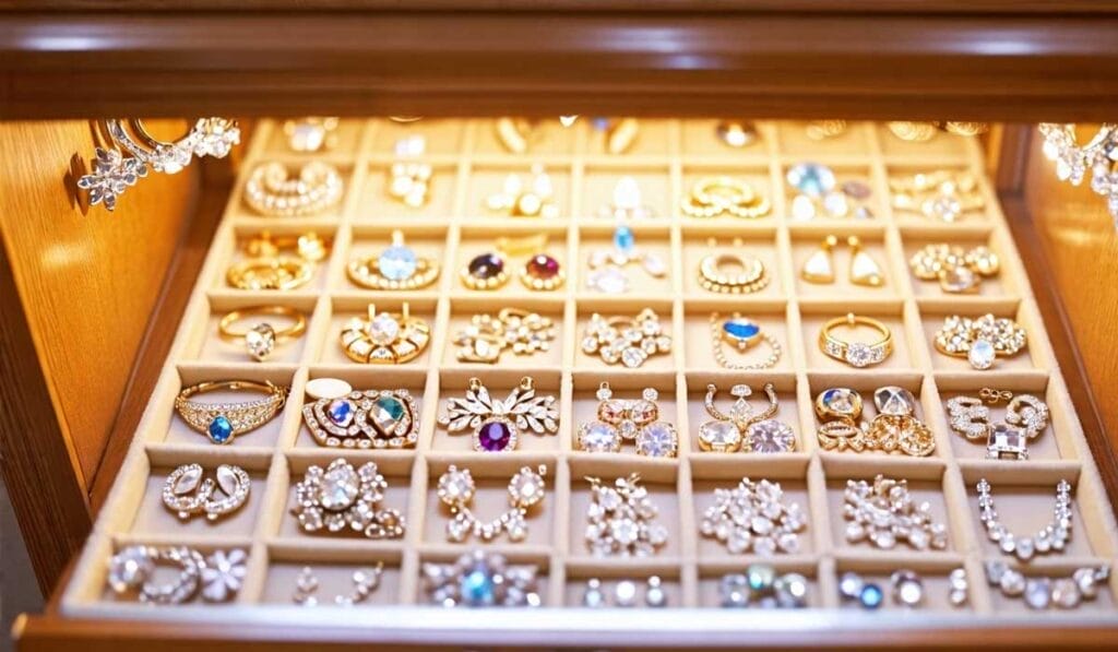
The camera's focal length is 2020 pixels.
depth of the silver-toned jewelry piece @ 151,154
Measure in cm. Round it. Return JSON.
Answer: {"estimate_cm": 53}
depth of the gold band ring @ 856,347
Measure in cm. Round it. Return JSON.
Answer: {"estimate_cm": 57}
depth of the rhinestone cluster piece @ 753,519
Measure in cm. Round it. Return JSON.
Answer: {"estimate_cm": 52}
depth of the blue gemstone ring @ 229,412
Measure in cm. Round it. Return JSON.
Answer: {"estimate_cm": 55}
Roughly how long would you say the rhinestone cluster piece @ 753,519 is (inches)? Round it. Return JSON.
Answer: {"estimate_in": 1}
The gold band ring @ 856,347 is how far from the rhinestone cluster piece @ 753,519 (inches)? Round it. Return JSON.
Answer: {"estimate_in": 3}
